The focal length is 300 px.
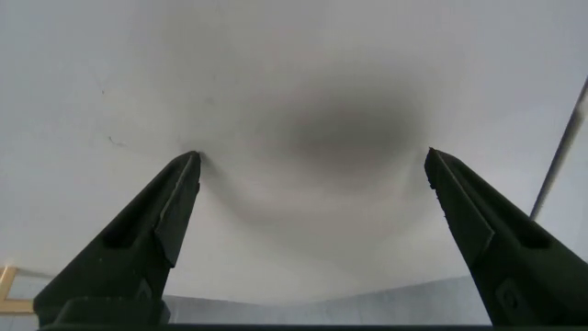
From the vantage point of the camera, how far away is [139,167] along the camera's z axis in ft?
0.508

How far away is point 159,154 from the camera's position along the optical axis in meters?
0.150

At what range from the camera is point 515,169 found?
0.519ft
